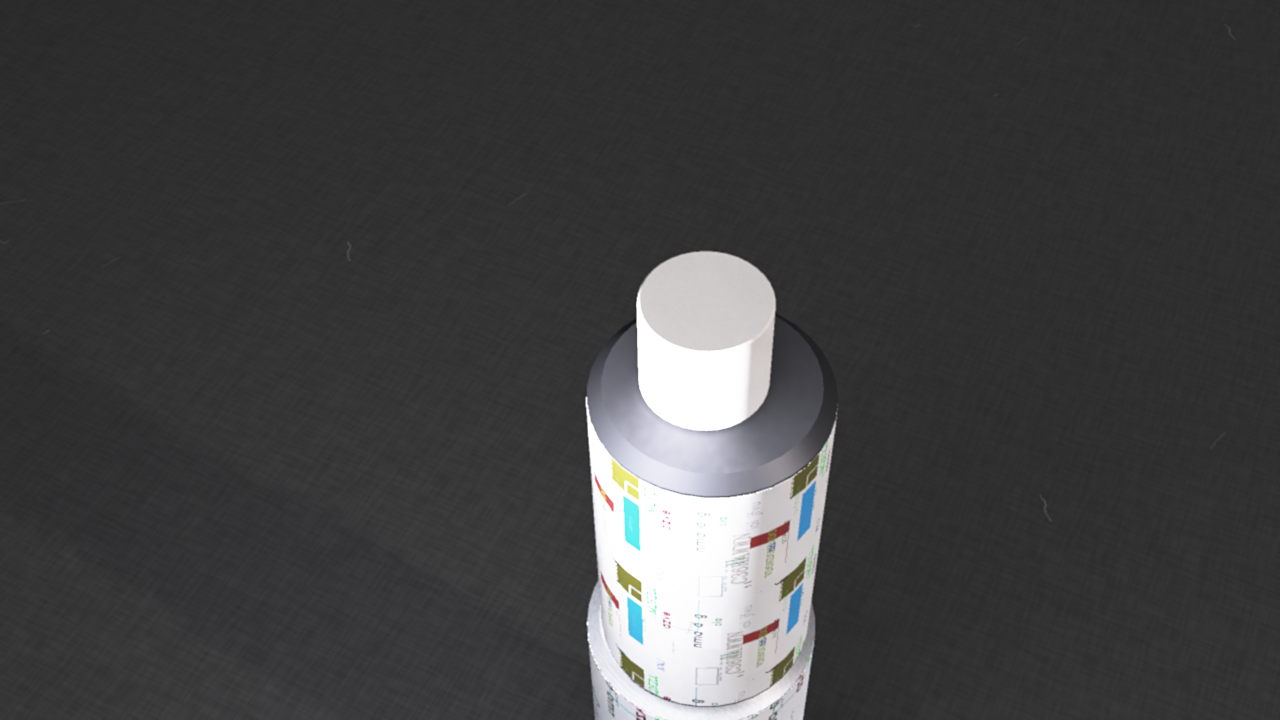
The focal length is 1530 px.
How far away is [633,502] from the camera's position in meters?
0.397

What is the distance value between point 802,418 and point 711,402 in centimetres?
2.7

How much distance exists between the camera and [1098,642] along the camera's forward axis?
2.257ft

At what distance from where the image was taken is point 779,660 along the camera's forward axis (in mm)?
464

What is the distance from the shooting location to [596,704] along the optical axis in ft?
1.704

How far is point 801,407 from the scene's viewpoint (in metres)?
0.394

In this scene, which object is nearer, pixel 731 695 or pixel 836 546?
pixel 731 695

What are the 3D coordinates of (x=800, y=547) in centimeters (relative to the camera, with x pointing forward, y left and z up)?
(42.0, -4.4, -5.1)

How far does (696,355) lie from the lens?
36.7 centimetres

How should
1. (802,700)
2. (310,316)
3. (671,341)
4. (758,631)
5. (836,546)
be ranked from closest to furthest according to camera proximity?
(671,341), (758,631), (802,700), (836,546), (310,316)

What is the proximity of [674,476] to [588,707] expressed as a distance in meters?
0.316

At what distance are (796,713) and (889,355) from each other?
0.322 m

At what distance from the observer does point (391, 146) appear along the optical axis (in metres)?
0.903

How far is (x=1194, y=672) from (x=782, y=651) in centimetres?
30.1

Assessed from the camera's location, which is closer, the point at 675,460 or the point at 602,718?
the point at 675,460

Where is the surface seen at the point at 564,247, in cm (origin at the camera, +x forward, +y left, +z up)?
(84.9, 4.2, 6.2)

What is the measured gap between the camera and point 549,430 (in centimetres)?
76.8
